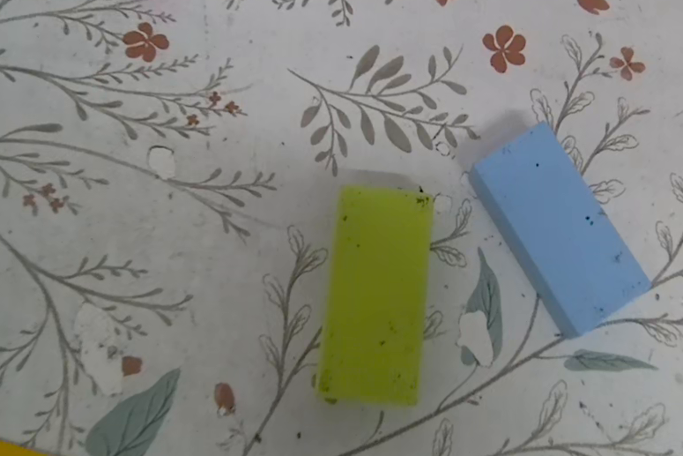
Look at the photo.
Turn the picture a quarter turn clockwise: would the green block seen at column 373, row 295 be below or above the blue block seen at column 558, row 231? above
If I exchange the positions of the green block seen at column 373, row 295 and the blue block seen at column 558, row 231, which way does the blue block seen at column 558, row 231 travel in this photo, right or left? left
